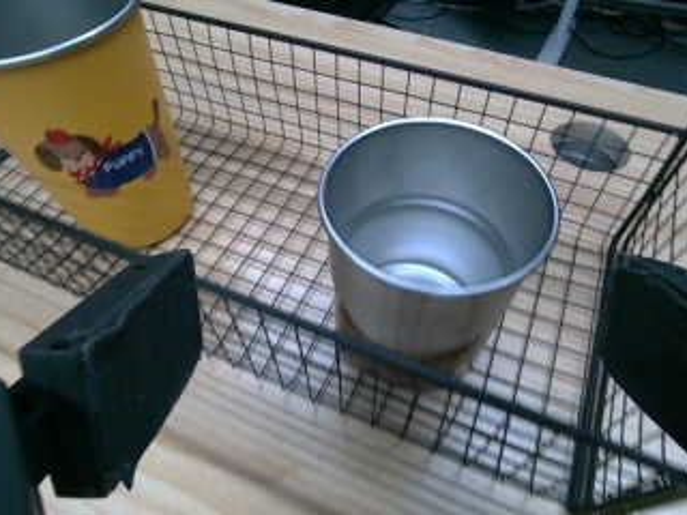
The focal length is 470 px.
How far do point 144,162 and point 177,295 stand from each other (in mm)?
152

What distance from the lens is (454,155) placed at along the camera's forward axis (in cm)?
18.3

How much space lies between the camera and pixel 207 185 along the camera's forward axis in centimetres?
28.0

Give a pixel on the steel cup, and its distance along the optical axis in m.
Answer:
(441, 230), 0.214 m

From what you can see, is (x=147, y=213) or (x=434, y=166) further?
(x=147, y=213)

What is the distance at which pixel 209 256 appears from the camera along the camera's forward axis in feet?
0.81

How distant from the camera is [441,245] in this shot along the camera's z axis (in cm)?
22.0

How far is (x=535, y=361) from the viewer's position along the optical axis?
0.673ft

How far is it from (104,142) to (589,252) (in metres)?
0.24

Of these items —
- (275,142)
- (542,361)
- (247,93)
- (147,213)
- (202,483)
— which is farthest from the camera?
(247,93)

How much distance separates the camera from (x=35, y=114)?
17.4cm

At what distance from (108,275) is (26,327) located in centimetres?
4.2

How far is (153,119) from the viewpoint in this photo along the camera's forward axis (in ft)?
0.68

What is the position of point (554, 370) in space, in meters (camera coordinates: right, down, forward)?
(0.093, 0.050, 0.202)

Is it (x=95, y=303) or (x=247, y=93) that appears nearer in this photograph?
(x=95, y=303)

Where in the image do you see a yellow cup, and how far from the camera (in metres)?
[67,119], 0.179 metres

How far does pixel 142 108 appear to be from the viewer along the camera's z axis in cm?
20.0

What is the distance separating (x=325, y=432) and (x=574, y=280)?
0.14m

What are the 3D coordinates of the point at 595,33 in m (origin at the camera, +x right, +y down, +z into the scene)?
(0.867, -0.770, 1.560)
